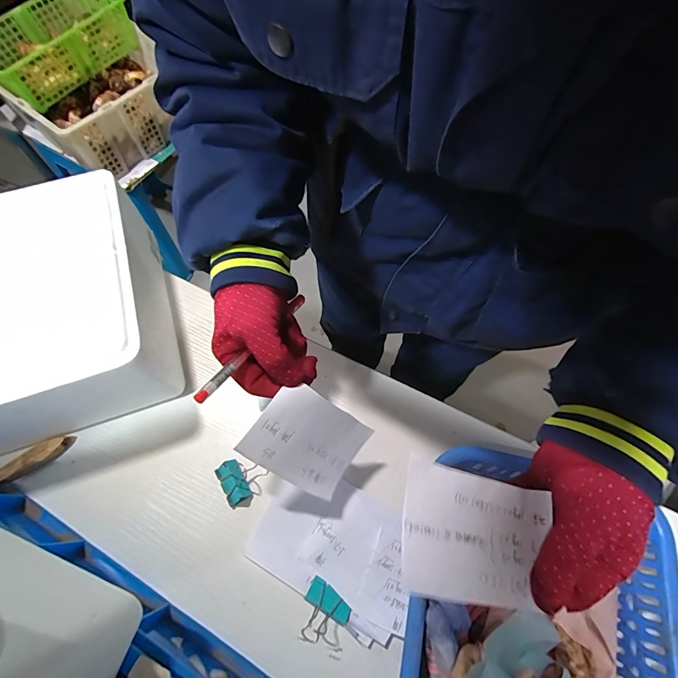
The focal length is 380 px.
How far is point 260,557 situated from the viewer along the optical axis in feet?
1.166

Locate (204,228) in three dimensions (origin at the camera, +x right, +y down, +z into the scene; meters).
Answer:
(-0.104, -0.086, 0.293)

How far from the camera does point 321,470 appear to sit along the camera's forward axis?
0.338 m

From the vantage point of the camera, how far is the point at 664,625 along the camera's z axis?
0.960ft

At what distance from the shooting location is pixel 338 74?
187 mm

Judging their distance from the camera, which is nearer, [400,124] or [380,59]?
[380,59]

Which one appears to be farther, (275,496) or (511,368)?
(511,368)

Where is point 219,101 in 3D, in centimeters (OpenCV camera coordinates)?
(-9.3, -18.5, 29.6)

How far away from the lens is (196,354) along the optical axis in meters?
0.449

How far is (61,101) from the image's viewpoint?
87.7cm

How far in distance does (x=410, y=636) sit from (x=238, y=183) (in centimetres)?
36.7

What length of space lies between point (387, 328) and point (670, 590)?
0.358 meters

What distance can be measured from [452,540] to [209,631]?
9.75 inches

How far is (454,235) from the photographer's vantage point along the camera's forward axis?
1.056ft

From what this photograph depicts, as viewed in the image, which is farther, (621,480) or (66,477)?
(66,477)

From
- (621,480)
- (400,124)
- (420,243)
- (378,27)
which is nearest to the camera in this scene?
(378,27)

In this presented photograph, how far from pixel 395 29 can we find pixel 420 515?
0.257m

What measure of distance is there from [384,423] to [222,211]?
26.8 cm

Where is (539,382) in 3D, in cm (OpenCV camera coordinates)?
(61.1, 13.4, 115.8)

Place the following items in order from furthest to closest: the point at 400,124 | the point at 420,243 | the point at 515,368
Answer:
the point at 515,368
the point at 420,243
the point at 400,124

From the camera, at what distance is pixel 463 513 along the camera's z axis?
0.815 feet

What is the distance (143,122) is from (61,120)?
0.174m

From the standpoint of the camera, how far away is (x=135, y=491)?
382 mm
